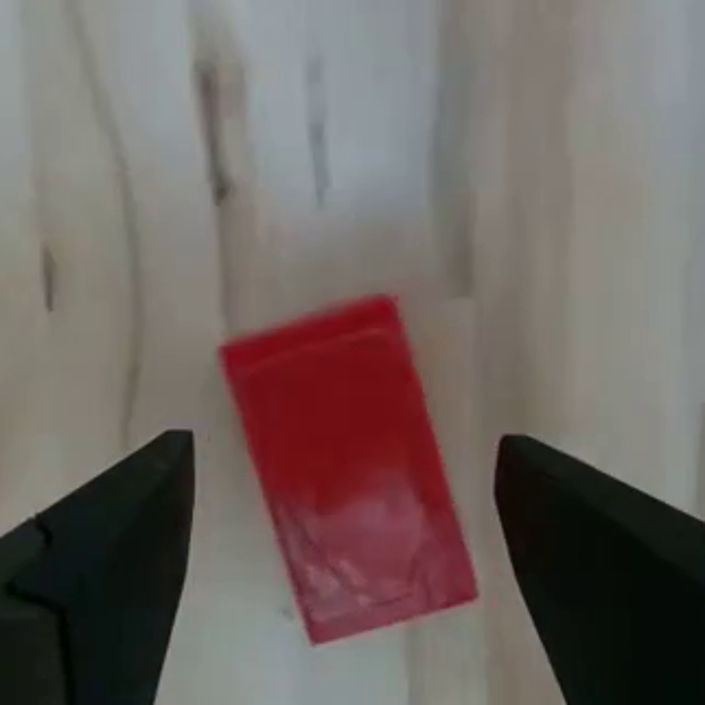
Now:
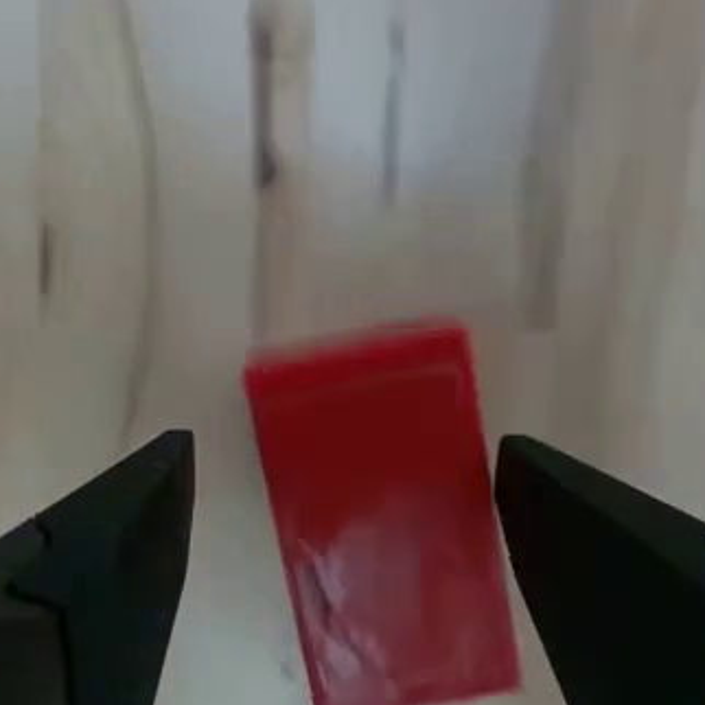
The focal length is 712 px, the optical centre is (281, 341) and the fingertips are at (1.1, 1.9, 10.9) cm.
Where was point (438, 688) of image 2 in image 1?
[405, 599]
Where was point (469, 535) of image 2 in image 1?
[415, 466]
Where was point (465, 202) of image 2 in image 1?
[390, 201]
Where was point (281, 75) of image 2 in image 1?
[224, 108]
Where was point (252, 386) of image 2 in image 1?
[226, 360]
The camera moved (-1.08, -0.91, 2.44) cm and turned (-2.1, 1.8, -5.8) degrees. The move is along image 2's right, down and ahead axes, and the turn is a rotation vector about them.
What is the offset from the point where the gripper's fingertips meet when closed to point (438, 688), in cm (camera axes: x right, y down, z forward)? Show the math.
Same point in image 1: (405, 599)
Lens distortion: small
With the camera's turn undone = (405, 599) rotated by (2.1, -1.8, 5.8) degrees = (356, 579)
Parallax in y = 579 - 688 = -109 px
Pixels from centre = 579 - 341 = 238 px
Depth = (focal length · move down - pixels from centre · move ahead) / parallax = (712 · (-0.91) - 238 · 2.44) / (-109) = (-647.92 - 580.72) / (-109) = -1228.64 / (-109) = 11.3 cm
Right of the camera = (x - centre x) · depth / focal length = (438 - 281) · 11.3 / 712 = 2.5 cm
Down from the camera = (y - centre y) · depth / focal length = (688 - 341) · 11.3 / 712 = 5.5 cm
From the fingertips = (right, down, depth) - fingertips = (2.5, 5.5, 11.3) - (1.1, 1.9, 10.9) = (1.4, 3.6, 0.4) cm
Between the fingers? no
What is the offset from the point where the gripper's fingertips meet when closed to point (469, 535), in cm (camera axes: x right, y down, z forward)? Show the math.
Same point in image 1: (415, 466)
Lens distortion: small
With the camera's turn undone = (415, 466) rotated by (2.1, -1.8, 5.8) degrees = (379, 450)
Parallax in x = 379 - 469 = -90 px
Pixels from centre = 379 - 281 = 98 px
Depth = (focal length · move right - pixels from centre · move ahead) / parallax = (712 · (-1.08) - 98 · 2.44) / (-90) = (-768.96 - 239.12) / (-90) = -1008.08 / (-90) = 11.2 cm
Right of the camera = (x - centre x) · depth / focal length = (469 - 281) · 11.2 / 712 = 3.0 cm
Down from the camera = (y - centre y) · depth / focal length = (535 - 341) · 11.2 / 712 = 3.1 cm
From the fingertips = (right, down, depth) - fingertips = (3.0, 3.1, 11.2) - (1.1, 1.9, 10.9) = (1.9, 1.2, 0.3) cm
Between the fingers? maybe
